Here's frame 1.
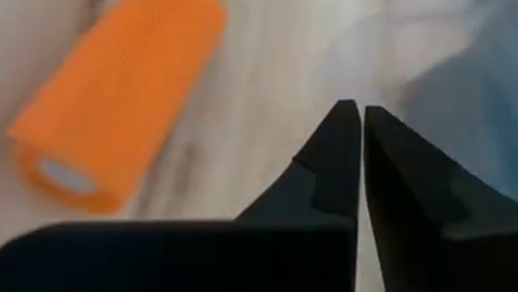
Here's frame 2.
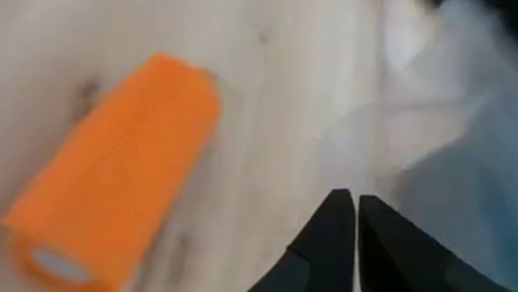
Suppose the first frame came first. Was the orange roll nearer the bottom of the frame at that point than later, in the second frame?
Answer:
No
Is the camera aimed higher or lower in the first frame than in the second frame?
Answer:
Lower
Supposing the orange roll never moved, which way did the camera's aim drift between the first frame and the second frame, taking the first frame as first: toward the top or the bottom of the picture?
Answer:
The top
